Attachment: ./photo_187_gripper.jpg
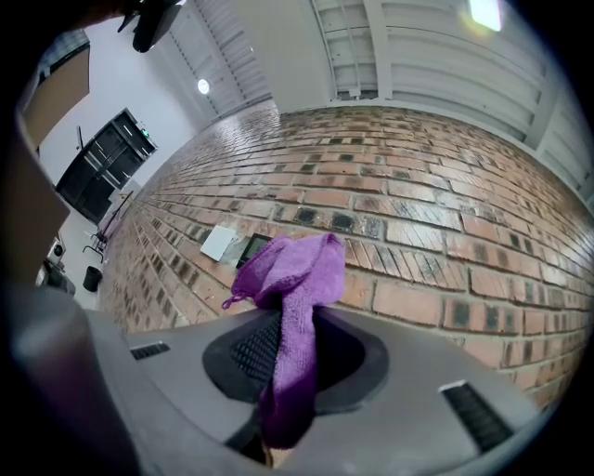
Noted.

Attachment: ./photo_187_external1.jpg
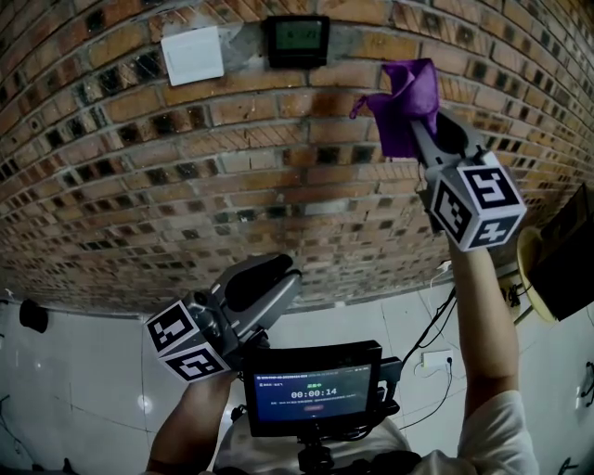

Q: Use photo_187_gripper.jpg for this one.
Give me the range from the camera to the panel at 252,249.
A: I'd estimate 28.8 cm.
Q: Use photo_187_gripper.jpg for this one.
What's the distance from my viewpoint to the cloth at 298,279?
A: Depth: 9.1 cm.
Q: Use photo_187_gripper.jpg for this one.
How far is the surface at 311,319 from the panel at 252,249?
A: Approximately 22.8 cm.
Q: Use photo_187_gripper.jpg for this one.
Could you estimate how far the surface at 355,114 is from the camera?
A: Around 57.5 cm.
